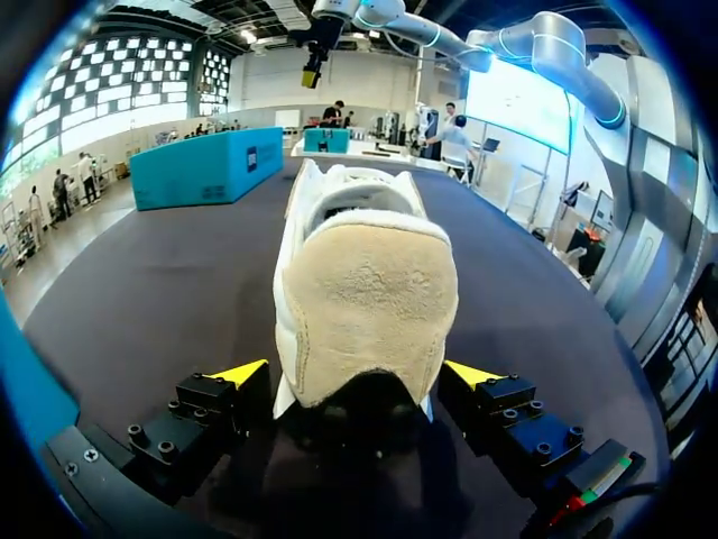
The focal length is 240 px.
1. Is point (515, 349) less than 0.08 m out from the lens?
No.
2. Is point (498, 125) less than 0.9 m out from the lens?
No.
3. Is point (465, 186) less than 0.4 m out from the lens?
No.
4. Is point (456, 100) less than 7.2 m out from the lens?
Yes.
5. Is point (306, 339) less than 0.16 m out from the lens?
Yes.
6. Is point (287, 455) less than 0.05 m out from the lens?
No.
